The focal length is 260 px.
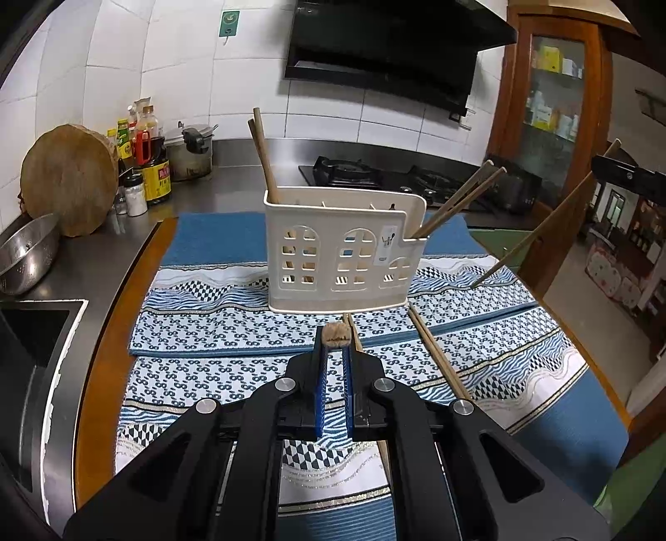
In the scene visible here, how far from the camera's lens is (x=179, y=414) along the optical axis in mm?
185

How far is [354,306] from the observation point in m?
0.330

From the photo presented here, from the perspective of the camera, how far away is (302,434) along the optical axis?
6.5 cm

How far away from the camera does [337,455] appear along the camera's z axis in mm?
184

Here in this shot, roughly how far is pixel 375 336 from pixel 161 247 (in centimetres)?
41.3

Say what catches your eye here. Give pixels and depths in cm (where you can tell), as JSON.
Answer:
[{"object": "patterned blue cloth", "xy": [217, 333], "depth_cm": 26.8}, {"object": "chopstick", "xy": [357, 339]}, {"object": "white slotted utensil caddy", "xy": [346, 258], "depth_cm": 28.2}]

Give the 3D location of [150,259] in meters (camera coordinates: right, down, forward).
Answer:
(-0.334, -0.017, 0.375)

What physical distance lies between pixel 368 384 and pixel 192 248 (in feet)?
1.385

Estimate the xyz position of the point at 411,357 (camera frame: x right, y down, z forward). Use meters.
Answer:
(0.090, 0.105, 0.284)

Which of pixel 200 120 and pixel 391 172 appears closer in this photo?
pixel 200 120

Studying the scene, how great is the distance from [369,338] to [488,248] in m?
0.889

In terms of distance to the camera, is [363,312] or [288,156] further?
[288,156]

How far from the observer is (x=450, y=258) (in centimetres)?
48.3

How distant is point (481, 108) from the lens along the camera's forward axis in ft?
3.539

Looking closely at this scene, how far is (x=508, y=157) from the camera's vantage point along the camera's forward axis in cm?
115.4

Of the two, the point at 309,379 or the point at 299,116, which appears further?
the point at 299,116

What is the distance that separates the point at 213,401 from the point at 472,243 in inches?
24.25

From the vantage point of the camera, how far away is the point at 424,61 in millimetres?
812
